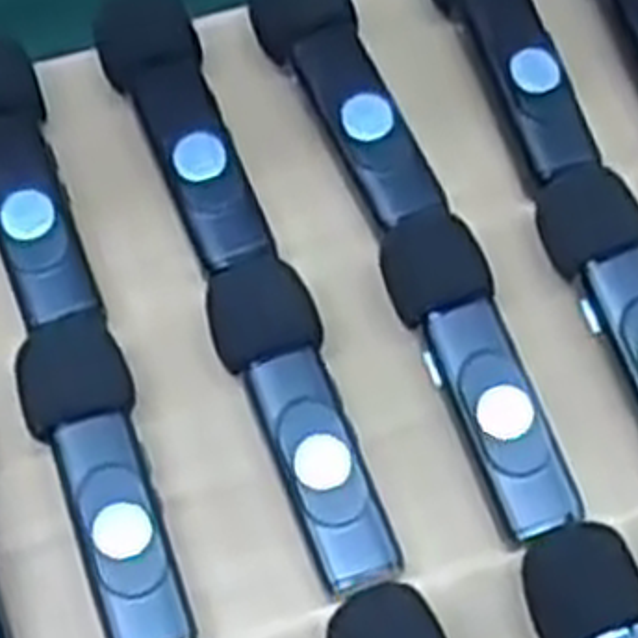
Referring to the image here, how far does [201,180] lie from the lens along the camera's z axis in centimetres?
28.2

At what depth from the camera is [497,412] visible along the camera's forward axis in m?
0.26

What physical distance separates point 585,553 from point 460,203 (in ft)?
0.25

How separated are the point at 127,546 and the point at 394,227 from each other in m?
0.08

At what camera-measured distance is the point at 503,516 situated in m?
0.26

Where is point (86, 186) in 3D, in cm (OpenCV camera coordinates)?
(-4.6, -2.6, 29.4)

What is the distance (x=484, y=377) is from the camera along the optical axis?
0.27 metres

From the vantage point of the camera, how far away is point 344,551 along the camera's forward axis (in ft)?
0.85

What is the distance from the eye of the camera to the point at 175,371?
0.28 m

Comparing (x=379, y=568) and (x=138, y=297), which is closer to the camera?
(x=379, y=568)

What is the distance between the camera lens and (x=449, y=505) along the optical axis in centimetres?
27.0

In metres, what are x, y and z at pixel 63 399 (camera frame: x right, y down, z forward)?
(-0.046, 0.015, 0.267)

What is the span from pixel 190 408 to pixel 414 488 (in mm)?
46

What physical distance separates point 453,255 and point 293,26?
0.06 m

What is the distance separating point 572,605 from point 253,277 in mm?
84

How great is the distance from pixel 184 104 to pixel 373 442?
0.251 ft

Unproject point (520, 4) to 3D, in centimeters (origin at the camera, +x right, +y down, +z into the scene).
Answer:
(4.1, -6.4, 30.0)

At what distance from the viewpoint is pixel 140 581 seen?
25.3cm

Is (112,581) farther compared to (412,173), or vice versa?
(412,173)

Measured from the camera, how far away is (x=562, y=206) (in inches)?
11.15

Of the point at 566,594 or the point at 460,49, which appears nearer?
the point at 566,594
